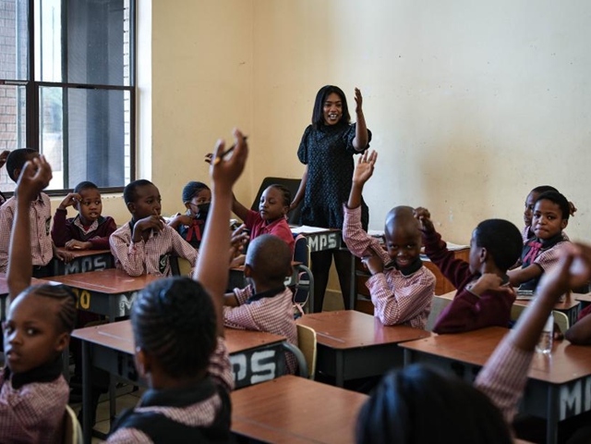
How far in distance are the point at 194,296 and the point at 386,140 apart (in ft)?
16.7

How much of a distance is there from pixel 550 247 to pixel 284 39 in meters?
3.99

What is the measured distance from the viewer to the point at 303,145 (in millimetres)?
6282

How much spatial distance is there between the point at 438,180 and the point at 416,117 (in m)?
0.53

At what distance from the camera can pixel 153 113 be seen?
693 cm

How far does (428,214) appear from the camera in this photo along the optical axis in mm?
3528

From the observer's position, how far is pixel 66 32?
645 centimetres

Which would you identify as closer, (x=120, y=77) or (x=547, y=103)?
(x=547, y=103)

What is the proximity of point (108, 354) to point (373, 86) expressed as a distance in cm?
433

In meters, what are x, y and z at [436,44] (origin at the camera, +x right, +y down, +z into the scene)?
(1.07, -1.34, 6.16)

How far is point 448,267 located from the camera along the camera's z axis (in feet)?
11.8

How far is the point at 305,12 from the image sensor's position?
7122 millimetres

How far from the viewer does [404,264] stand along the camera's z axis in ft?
11.2

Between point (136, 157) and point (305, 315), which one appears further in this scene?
point (136, 157)

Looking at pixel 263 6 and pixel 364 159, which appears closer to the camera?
pixel 364 159

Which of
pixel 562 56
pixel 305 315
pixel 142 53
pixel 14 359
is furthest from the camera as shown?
pixel 142 53

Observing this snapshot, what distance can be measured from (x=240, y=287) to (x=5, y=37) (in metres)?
3.09

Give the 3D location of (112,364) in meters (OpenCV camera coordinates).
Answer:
(-0.63, 0.49, 2.77)

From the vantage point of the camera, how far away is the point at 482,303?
2.95m

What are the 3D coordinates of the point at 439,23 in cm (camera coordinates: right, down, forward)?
(108, -150, 613)

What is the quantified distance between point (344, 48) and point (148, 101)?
1.73 metres

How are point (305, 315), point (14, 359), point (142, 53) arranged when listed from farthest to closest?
1. point (142, 53)
2. point (305, 315)
3. point (14, 359)

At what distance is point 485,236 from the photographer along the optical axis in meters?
3.08
